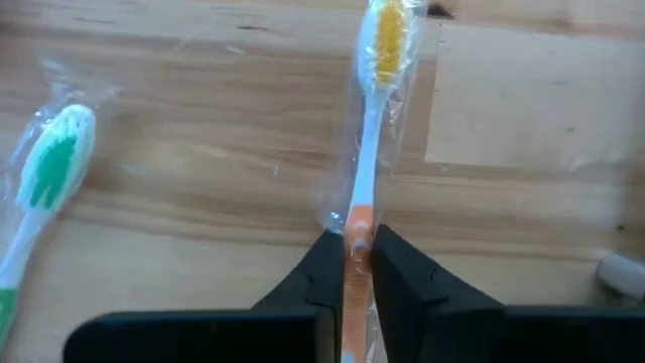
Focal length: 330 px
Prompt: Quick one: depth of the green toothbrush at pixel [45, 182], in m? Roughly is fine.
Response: 0.09 m

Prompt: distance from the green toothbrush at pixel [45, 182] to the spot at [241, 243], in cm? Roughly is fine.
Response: 6 cm

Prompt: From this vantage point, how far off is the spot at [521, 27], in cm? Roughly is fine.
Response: 10 cm

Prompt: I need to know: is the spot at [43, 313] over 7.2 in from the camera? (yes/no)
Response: no

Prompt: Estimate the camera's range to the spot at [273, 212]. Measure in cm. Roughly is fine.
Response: 10 cm

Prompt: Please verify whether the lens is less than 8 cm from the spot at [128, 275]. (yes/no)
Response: no

